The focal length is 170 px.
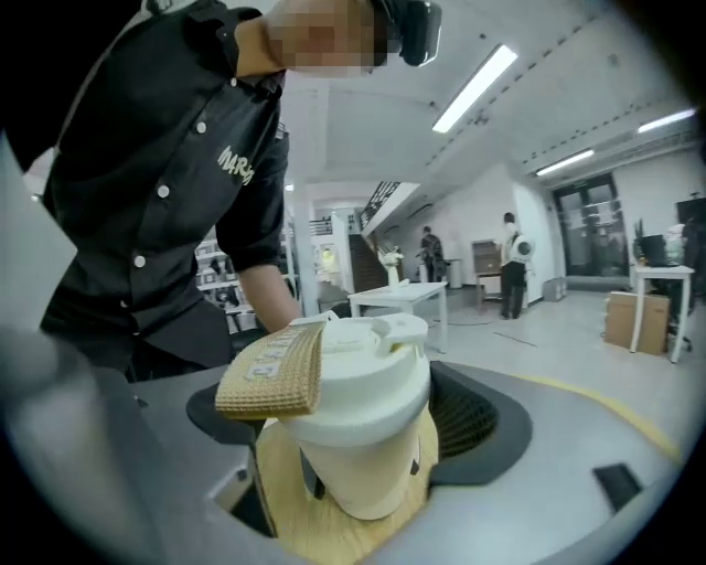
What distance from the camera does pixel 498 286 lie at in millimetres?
2886

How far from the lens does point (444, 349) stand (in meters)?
1.719

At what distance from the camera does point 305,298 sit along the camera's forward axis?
2700 mm

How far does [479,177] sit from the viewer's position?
9.080ft

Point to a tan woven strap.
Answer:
(276,370)

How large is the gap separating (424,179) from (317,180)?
7.191 feet

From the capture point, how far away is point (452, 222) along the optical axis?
12.761 feet

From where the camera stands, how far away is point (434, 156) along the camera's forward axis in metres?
2.501

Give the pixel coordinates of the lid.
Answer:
[370,354]

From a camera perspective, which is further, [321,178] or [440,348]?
[321,178]

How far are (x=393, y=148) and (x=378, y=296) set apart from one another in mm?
2583

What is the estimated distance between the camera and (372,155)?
2495mm

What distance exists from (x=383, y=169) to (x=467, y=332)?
124.63 inches

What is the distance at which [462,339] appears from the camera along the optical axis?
188.5cm

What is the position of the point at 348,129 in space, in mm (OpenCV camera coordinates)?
(-32, -2121, 1871)

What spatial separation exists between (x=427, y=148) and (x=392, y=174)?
822 mm

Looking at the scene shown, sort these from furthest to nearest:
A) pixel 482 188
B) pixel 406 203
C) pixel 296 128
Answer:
pixel 406 203, pixel 482 188, pixel 296 128

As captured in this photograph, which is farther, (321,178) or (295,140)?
(321,178)

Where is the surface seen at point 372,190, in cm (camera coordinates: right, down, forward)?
(94.6, -388.3, 663.4)
